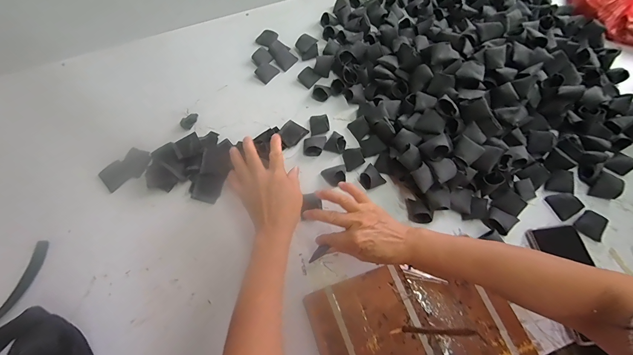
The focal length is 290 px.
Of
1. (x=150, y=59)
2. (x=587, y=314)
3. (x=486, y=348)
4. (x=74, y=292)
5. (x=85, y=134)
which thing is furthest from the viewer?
(x=150, y=59)

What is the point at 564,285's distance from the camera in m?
0.316

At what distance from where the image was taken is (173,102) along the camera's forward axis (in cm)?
62.1

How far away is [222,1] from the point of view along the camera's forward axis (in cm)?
79.2

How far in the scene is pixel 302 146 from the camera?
0.559 meters

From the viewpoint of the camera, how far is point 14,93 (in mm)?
653

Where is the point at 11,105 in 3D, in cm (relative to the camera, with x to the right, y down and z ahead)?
(-65.9, -15.5, 63.2)

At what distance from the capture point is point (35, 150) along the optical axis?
22.65 inches

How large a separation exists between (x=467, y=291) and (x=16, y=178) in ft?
2.653

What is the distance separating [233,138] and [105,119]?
0.286 m

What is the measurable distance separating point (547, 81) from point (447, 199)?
0.938ft

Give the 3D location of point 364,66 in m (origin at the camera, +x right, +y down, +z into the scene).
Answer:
(0.099, -0.232, 0.609)

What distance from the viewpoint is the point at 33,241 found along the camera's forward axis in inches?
19.41

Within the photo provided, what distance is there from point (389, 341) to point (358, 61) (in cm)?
52.0

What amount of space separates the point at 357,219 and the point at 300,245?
0.132 metres

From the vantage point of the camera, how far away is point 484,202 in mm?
478

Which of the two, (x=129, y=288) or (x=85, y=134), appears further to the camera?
(x=85, y=134)

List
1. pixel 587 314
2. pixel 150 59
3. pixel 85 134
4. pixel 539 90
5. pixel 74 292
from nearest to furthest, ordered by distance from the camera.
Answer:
1. pixel 587 314
2. pixel 74 292
3. pixel 539 90
4. pixel 85 134
5. pixel 150 59

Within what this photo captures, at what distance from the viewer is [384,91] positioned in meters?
0.594

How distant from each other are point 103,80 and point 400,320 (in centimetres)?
77.3

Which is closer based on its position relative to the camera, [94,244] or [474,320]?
[474,320]

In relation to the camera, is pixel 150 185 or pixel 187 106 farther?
pixel 187 106

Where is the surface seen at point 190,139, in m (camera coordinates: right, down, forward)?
(-0.234, -0.070, 0.543)
